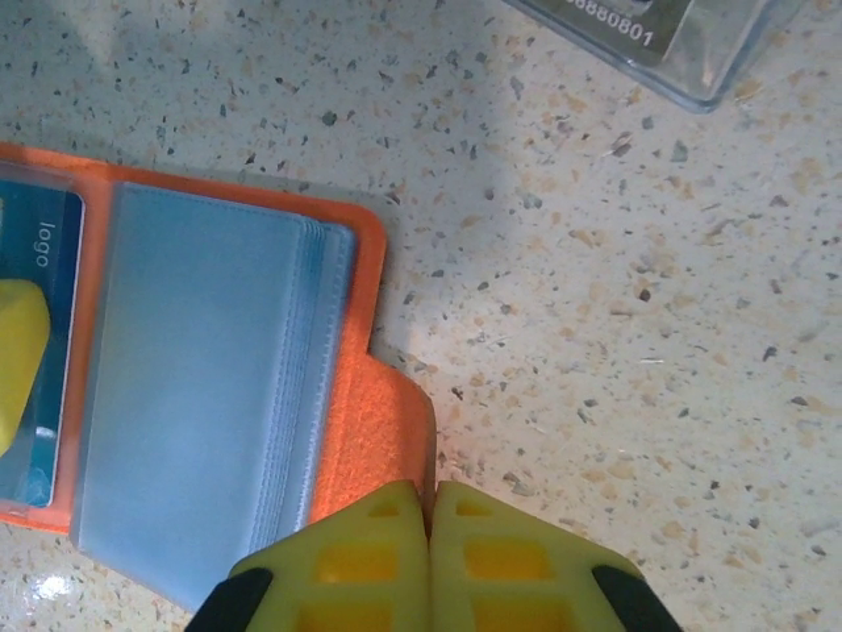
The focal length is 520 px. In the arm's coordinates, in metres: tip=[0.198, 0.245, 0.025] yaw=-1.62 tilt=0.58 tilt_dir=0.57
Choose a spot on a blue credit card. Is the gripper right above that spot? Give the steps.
Blue credit card: at (40, 216)
Where the gripper would land: (457, 487)
Gap right in the picture ≈ -0.104 m
Gap up in the picture ≈ 0.062 m
Picture right, in the arm's axes = (cos(yaw), sin(yaw)) = (cos(-1.62), sin(-1.62)) = (-0.049, -0.999)
Picture up, in the arm's axes = (-sin(yaw), cos(yaw)) = (0.999, -0.049)
Move = gap right * picture right + gap up * picture up = -0.104 * (-0.049, -0.999) + 0.062 * (0.999, -0.049) = (0.067, 0.101) m
New position = tip + move = (0.198, 0.245) + (0.067, 0.101) = (0.265, 0.346) m
Distance to move = sqrt(0.067^2 + 0.101^2) = 0.121 m
Lined up (within 0.02 m)? 0.121 >= 0.02, so no
